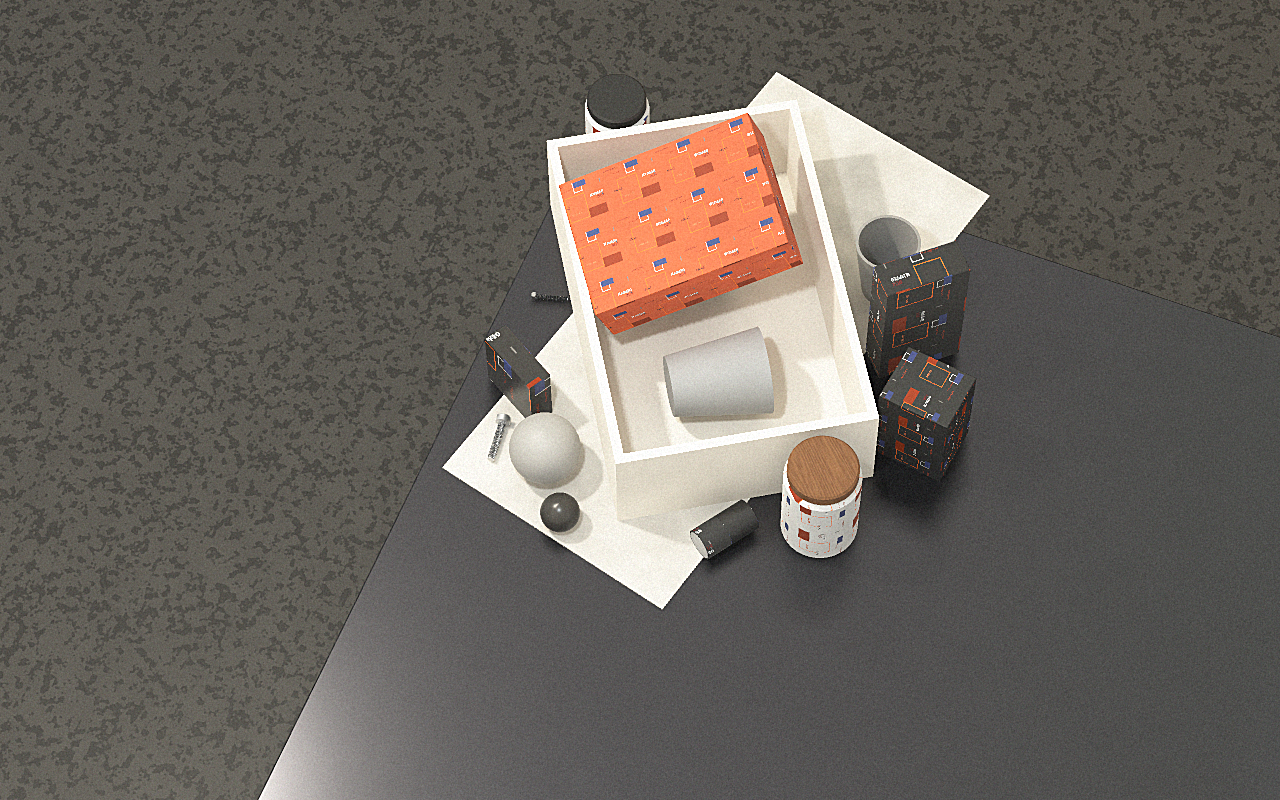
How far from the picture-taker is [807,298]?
349.5 centimetres

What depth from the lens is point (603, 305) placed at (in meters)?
3.352

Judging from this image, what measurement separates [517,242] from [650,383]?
993mm

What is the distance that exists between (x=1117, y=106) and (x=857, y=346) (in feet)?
4.230

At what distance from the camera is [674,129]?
346.2 cm

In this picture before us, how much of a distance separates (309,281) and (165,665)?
1.849ft

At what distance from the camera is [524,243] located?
4.407 metres

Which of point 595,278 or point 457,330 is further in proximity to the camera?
point 457,330

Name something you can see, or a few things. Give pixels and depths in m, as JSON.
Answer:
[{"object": "jar", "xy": [821, 497], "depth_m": 3.246}]

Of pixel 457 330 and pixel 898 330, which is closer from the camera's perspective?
pixel 898 330

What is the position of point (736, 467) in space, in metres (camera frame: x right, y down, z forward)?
(0.094, 0.066, 3.324)

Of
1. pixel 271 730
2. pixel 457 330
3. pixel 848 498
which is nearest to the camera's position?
pixel 848 498

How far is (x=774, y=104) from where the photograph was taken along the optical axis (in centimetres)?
347.2

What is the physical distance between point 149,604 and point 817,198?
3.830 ft

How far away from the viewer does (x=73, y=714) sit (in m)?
4.087

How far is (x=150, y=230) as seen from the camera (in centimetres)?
442.2

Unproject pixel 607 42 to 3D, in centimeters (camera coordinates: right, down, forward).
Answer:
(-4.4, -48.0, 456.1)

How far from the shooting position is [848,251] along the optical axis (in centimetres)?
352.6
